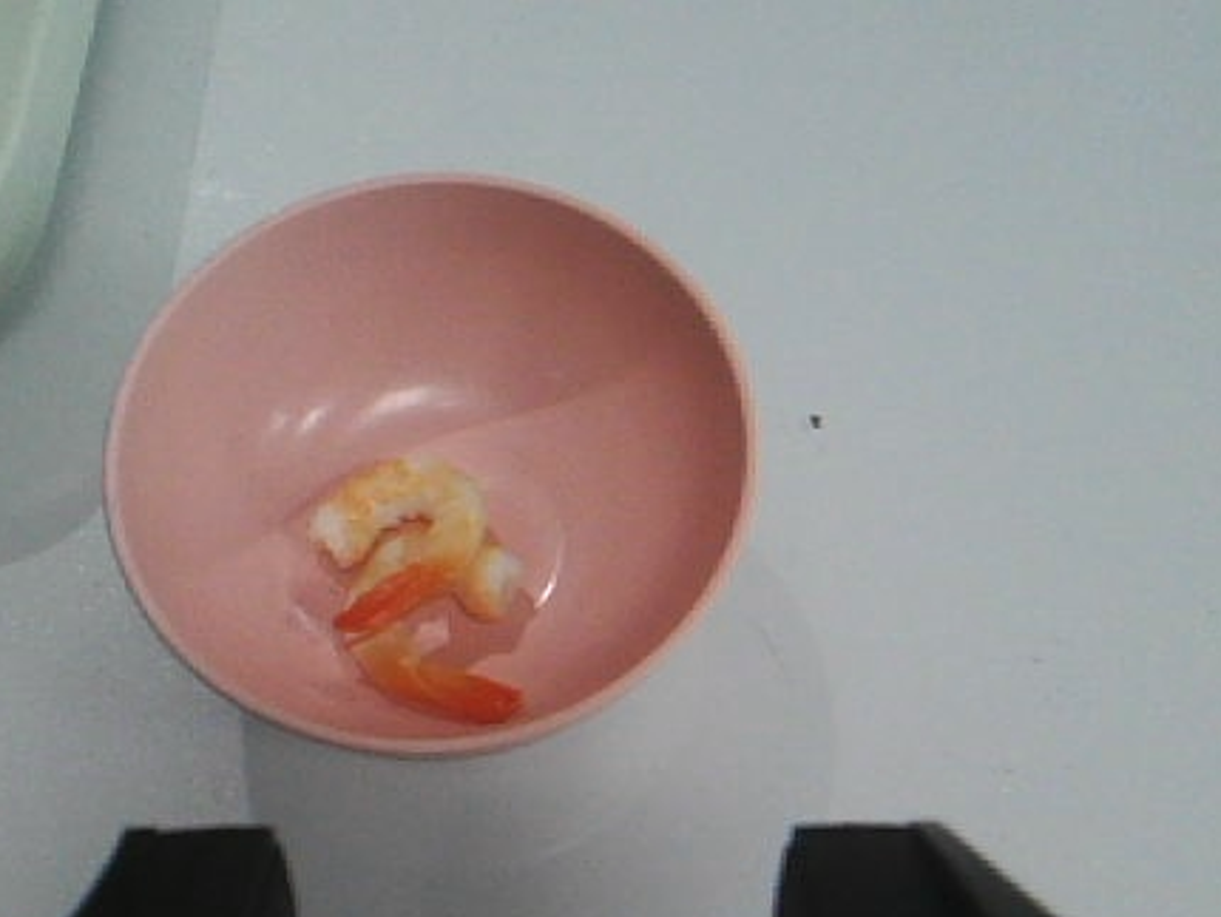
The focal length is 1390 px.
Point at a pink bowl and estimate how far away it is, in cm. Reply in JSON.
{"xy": [475, 319], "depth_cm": 33.5}
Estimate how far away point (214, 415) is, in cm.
31.6
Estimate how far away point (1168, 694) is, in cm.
32.3
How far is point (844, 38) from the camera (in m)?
0.404
